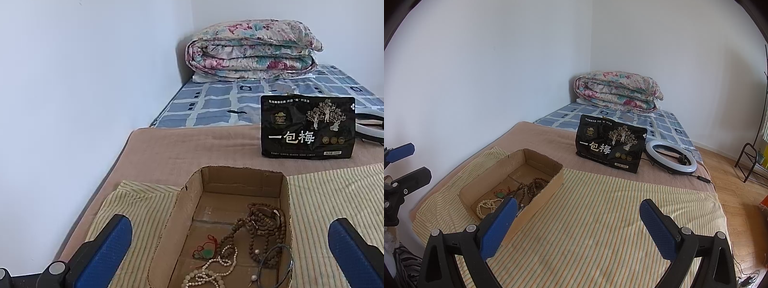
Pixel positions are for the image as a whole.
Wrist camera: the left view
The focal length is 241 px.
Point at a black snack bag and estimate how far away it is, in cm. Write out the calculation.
Position in the image: (307, 127)
Edge pixels: (307, 158), (308, 94)
Apparent size = √((308 - 307)² + (158 - 94)²) = 64 px
True size ≈ 15.3 cm
Distance = focal length × true size / apparent size = 241 × 15.3 / 64 = 57.6 cm
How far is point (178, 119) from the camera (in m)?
0.85
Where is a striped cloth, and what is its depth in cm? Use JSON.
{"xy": [344, 211], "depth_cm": 40.2}
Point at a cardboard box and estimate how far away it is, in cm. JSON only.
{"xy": [168, 247], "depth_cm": 32.4}
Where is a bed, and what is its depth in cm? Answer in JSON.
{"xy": [157, 153], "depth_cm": 63.0}
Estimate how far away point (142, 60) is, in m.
0.79
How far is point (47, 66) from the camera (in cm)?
34.3
